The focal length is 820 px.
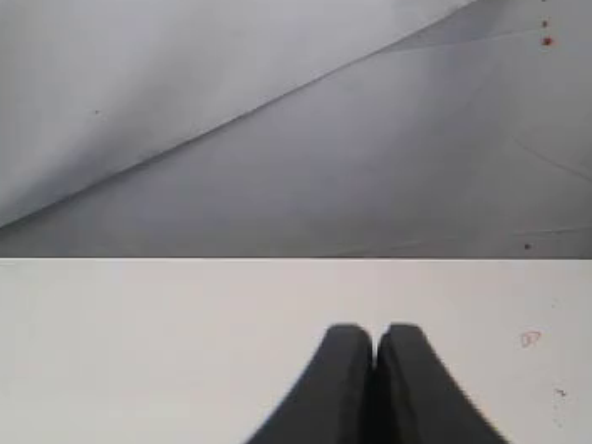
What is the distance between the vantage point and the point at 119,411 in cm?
52.7

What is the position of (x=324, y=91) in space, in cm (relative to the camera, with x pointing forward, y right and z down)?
(77.2, 2.7, -12.3)

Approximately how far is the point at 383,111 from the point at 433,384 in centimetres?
69.1

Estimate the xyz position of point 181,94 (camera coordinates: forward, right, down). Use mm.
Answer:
(781, -106, -119)

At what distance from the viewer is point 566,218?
2.681 ft

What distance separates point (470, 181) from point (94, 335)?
0.390 metres

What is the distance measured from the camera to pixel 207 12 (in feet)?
2.441

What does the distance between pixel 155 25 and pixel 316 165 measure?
0.197m

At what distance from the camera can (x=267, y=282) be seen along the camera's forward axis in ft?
2.193

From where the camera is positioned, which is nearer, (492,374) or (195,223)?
(492,374)

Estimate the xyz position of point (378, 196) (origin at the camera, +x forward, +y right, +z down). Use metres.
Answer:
(0.818, 0.082, -0.025)

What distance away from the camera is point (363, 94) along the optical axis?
771 millimetres

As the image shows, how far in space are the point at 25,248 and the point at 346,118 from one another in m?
0.352

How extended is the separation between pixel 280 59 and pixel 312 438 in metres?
0.694

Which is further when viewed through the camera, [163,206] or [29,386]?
[163,206]

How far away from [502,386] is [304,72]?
366 mm

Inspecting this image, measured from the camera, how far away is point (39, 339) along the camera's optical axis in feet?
2.005

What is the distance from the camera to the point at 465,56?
29.45 inches

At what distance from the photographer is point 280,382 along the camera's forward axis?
54.0 cm

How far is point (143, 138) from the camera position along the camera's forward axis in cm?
80.2

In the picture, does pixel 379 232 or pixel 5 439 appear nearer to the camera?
pixel 5 439
